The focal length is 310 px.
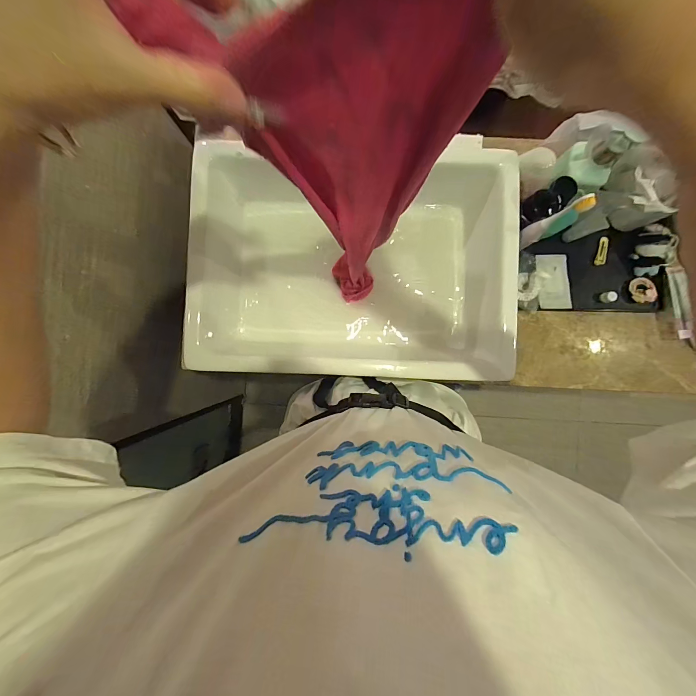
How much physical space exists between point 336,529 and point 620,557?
0.547ft

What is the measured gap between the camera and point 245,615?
15.8cm

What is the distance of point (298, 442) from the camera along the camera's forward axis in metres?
0.317

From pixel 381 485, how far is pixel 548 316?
0.561 meters

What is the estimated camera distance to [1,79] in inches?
4.90

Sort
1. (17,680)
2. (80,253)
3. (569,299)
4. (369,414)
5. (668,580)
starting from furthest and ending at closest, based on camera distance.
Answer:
(569,299) > (80,253) > (369,414) > (668,580) > (17,680)

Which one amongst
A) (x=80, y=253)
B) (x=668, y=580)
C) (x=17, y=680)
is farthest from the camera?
(x=80, y=253)

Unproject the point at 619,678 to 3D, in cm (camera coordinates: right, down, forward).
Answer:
(11.1, 13.6, 12.9)

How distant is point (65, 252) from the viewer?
45.0 cm

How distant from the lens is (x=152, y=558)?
0.192 metres

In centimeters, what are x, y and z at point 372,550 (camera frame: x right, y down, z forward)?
(1.3, 11.1, 17.2)

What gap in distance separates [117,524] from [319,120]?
0.293 metres

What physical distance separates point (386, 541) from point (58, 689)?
0.161 meters

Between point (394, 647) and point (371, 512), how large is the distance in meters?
0.071

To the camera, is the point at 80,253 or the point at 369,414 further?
the point at 80,253

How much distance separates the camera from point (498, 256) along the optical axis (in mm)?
490

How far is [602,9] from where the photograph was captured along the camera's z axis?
0.102 m

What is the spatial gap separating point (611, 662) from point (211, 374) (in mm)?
977

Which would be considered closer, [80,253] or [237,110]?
[237,110]

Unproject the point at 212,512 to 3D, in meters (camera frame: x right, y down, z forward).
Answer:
(-0.099, 0.120, 0.229)

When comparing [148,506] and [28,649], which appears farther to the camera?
[148,506]

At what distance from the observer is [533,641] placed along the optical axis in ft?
0.445

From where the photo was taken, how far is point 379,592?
150 millimetres
